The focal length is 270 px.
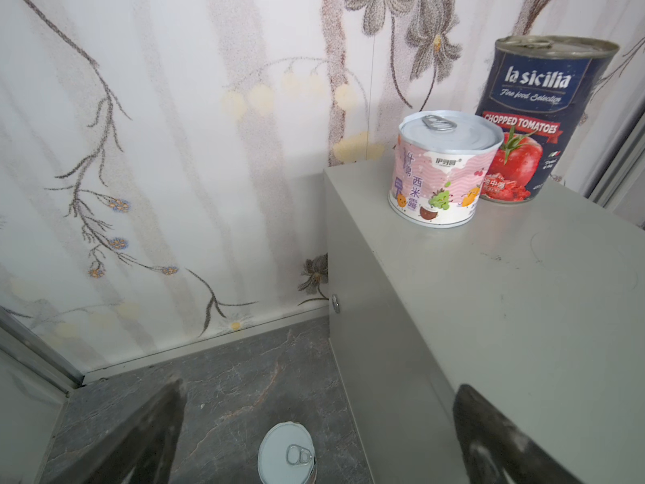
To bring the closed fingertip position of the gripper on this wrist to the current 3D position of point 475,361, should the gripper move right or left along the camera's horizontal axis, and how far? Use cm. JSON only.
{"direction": "right", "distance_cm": 8.2}

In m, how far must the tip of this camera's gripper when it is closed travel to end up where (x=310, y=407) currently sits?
0.41

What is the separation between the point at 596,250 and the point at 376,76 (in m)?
0.31

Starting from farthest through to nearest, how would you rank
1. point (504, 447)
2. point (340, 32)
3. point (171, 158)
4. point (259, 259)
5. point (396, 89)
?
1. point (259, 259)
2. point (396, 89)
3. point (171, 158)
4. point (340, 32)
5. point (504, 447)

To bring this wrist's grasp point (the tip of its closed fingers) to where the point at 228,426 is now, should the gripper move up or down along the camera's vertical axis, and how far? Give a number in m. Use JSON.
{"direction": "down", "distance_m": 0.227}

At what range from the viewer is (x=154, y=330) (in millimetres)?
519

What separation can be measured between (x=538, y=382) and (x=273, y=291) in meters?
0.47

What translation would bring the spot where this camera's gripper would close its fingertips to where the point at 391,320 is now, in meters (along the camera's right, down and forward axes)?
(0.051, 0.002, 0.098)

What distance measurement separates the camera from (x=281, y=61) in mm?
332

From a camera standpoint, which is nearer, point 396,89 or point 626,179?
point 396,89

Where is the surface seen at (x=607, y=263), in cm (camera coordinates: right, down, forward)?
(19.5, 1.4, 18.8)

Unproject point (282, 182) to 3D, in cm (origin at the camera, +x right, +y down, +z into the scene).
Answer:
(-6.3, -8.8, 42.8)

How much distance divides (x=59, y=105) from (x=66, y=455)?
0.48 metres

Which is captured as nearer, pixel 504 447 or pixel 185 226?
pixel 504 447

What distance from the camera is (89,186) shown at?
0.34 meters

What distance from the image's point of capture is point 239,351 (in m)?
0.53

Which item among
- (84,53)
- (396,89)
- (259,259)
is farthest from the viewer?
(259,259)

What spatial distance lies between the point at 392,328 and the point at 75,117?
0.40 m

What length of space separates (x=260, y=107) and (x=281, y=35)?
80 mm

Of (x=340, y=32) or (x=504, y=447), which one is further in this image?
(x=340, y=32)

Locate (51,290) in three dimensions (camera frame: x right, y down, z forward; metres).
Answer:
(-0.416, 0.069, 0.407)

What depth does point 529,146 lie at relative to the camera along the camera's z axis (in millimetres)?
210

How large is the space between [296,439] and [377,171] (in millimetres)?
343

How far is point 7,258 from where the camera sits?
1.181 feet

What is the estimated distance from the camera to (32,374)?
44.4cm

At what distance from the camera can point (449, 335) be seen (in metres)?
0.15

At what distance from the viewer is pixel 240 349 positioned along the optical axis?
1.731ft
